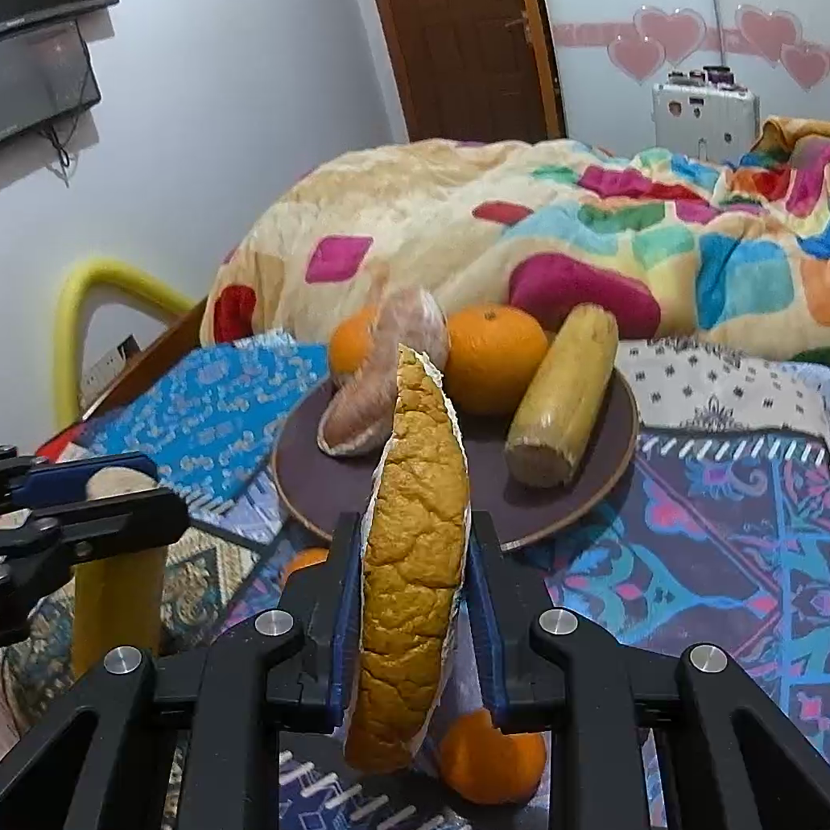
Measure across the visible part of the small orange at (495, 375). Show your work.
Real size: about 6.0 cm
Opposite edges: (493, 415), (500, 305)
Size in pixels = sqrt((500 - 493)^2 + (415 - 305)^2) = 110 px
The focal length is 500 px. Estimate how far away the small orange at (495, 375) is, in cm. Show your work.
Distance from the camera = focal length * real size / size in pixels = 500 * 6.0 / 110 = 27.3 cm
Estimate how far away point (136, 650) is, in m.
0.066
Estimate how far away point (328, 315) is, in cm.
61.2
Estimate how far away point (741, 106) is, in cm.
108.7
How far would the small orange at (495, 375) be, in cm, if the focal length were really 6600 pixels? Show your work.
Distance from the camera = focal length * real size / size in pixels = 6600 * 6.0 / 110 = 360.0 cm
